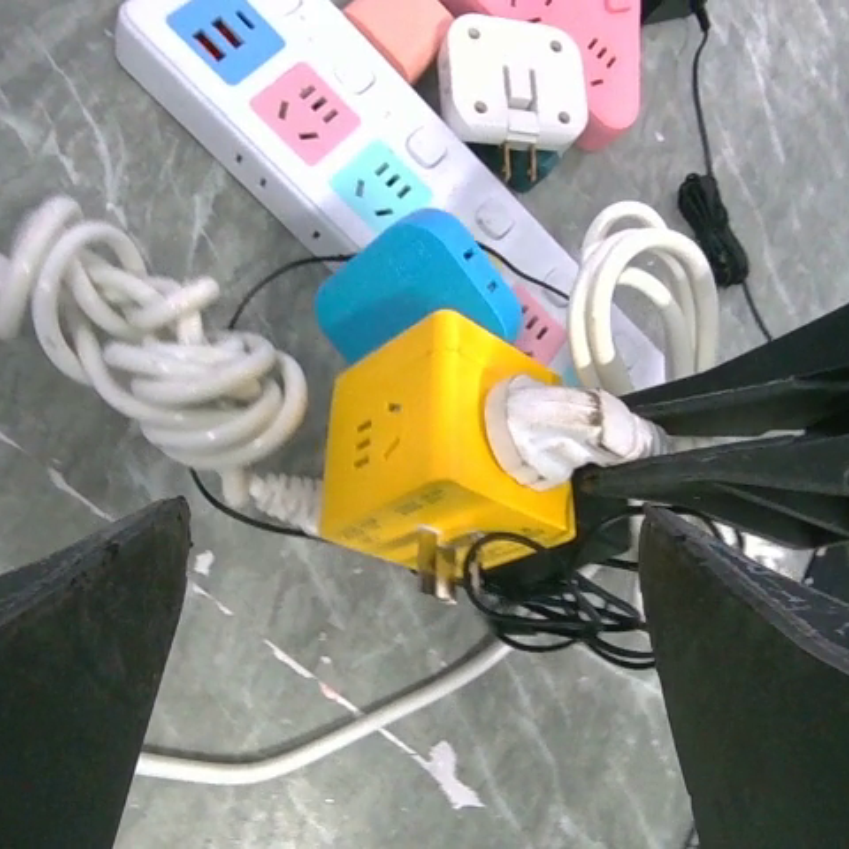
If the gripper's fingertips can go 21 centimetres, is the blue plug close enough to reach in a straight line? (yes/no)
yes
Image question: is the yellow cube socket adapter up or down from the blue plug?
down
